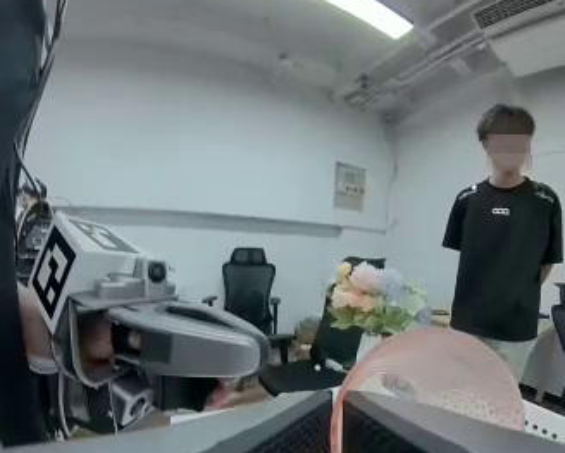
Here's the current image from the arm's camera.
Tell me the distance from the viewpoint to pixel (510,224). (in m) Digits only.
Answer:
0.77
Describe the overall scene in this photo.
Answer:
This is an indoor room with white walls, a ceiling light and exposed pipes, where a person in dark clothing stands on the right. A grey handheld gripper device is on the left, and a pink translucent object is held at the bottom by the near gripper. Black office chairs and a bouquet of pastel flowers are in the middle.
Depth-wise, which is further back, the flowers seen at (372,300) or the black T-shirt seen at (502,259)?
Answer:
black T-shirt
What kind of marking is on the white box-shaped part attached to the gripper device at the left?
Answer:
A black-and-white square fiducial marker
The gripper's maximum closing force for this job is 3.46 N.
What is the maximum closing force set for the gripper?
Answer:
The maximum closing force is 3.46 N.
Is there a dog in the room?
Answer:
No, there is no dog in view.
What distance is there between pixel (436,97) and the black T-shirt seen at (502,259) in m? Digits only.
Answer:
2.58
